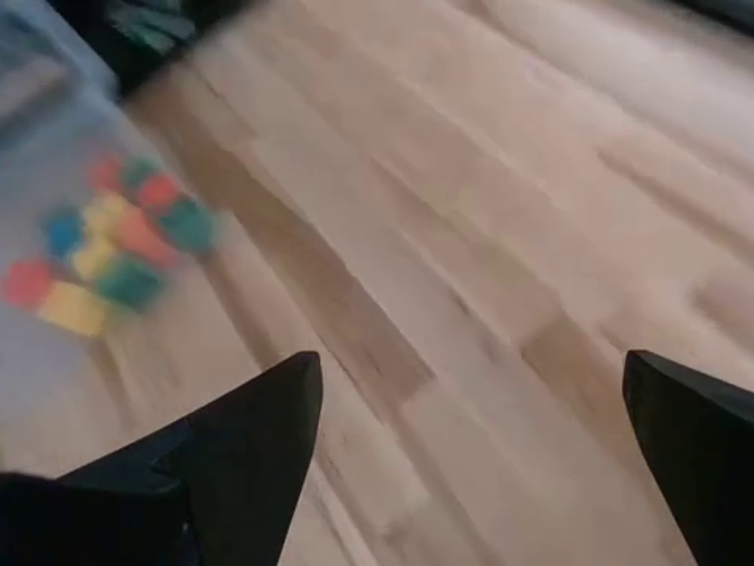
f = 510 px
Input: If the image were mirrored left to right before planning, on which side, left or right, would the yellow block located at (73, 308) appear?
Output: right
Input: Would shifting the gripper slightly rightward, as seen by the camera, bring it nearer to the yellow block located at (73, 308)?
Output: no
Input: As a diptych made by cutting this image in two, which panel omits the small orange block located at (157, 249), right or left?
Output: right
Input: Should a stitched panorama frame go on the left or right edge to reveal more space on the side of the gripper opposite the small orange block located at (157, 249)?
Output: right
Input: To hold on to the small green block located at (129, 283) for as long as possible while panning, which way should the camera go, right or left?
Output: left
